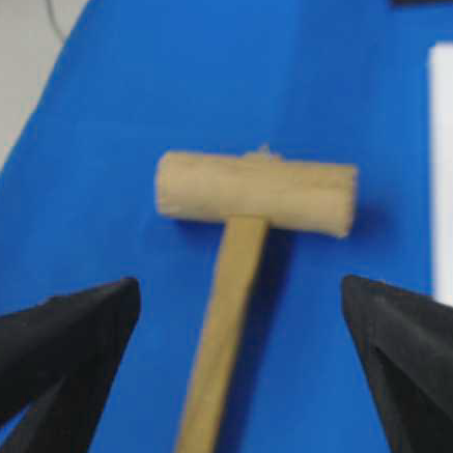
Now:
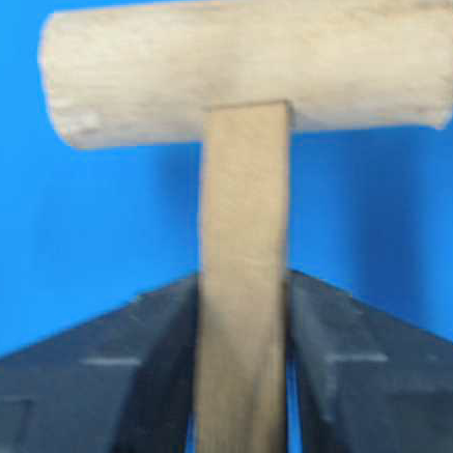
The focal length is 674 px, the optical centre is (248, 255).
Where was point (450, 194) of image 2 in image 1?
[382, 254]
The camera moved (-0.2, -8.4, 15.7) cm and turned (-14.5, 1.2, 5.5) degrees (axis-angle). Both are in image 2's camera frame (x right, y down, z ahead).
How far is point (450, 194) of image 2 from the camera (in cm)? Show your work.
In image 1: (382, 254)
Lens distortion: small
Without the rotation = (382, 254) rotated by (14.5, -1.2, -5.5) degrees = (363, 67)
Parallax in y = 67 - 194 = -127 px
Pixels from centre = 67 - 255 = -188 px
Depth = (focal length * move down - pixels from centre * move ahead) / parallax = (674 * (-8.4) - (-188) * 15.7) / (-127) = (-5661.6 - (-2951.6)) / (-127) = -2710 / (-127) = 21.3 cm
